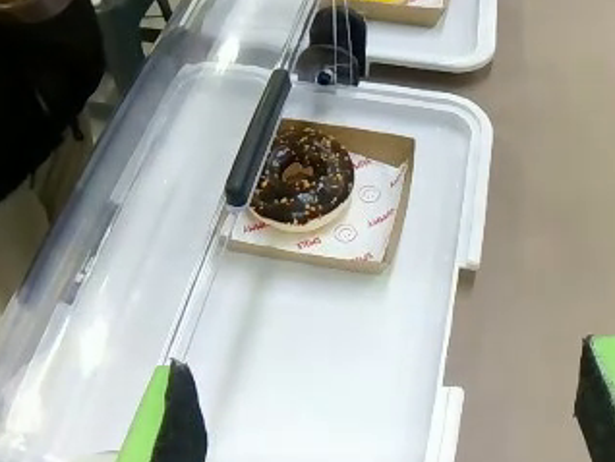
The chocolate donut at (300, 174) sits 56.3 centimetres from the camera.
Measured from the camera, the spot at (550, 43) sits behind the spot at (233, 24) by 22.1 centimetres.
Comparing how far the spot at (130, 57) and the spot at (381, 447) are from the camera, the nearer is the spot at (381, 447).
